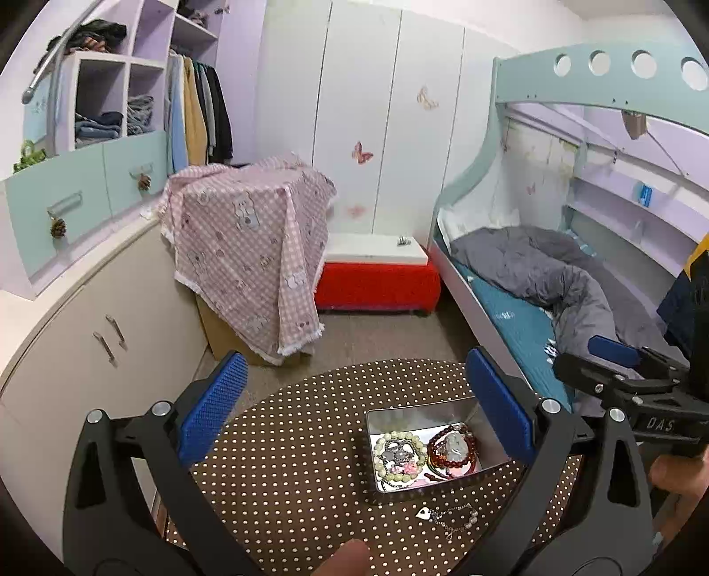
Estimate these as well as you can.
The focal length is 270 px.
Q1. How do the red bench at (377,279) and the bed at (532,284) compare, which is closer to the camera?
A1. bed

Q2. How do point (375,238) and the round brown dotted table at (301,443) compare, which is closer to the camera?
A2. round brown dotted table at (301,443)

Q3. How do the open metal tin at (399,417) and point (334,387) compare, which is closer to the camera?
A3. open metal tin at (399,417)

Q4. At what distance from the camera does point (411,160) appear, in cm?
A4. 147.5

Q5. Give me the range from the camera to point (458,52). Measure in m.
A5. 1.126

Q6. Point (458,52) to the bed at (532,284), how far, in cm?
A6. 136.5

